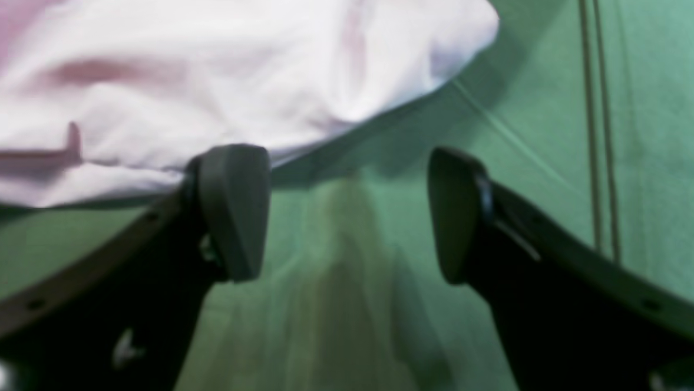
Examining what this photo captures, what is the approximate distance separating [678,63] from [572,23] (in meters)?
0.05

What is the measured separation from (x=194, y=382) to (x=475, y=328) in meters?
0.13

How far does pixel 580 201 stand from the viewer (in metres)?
0.14

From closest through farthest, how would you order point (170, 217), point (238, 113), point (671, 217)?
point (170, 217) < point (671, 217) < point (238, 113)

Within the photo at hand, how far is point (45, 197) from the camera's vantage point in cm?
19.3

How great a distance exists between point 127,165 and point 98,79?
0.192ft

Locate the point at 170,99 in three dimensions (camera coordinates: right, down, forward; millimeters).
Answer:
(-100, -55, 183)

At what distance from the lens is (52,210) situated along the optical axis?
0.642ft

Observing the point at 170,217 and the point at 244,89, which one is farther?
the point at 244,89

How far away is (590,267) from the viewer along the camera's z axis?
57 mm

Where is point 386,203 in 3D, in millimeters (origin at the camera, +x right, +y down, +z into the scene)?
(19, 4, 157)

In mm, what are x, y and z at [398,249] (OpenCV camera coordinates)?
(24, 25, 149)

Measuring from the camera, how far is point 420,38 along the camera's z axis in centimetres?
15.1

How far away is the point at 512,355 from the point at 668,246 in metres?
0.10

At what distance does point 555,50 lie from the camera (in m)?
0.16

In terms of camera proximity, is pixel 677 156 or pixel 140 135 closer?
pixel 677 156

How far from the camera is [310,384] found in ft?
0.46

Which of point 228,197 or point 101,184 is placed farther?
point 101,184

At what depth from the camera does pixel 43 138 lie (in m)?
0.19

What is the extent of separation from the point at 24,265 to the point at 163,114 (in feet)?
0.40

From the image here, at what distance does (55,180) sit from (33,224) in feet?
0.11

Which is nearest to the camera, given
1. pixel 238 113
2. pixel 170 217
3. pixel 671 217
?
pixel 170 217

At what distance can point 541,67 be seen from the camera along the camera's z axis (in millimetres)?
160
